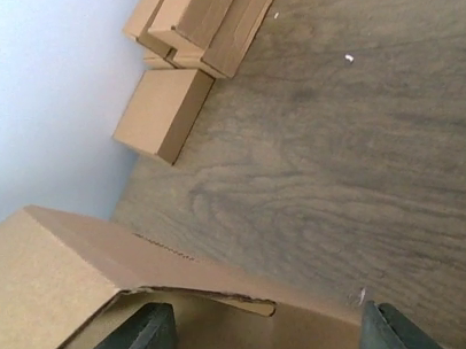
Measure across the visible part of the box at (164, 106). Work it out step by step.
Physical size ≈ 13.6 cm
Opposite edges: (142, 152), (183, 68)
Apparent size = sqrt((183 - 142)^2 + (152 - 68)^2) = 93 px
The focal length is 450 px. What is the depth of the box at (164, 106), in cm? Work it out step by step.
Distance from the camera = focal length * physical size / apparent size = 450 * 13.6 / 93 = 65.8 cm
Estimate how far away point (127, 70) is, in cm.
77.4
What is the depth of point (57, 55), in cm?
70.4
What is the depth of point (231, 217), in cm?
47.9
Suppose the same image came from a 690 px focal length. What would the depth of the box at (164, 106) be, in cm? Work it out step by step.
Distance from the camera = focal length * physical size / apparent size = 690 * 13.6 / 93 = 100.9 cm
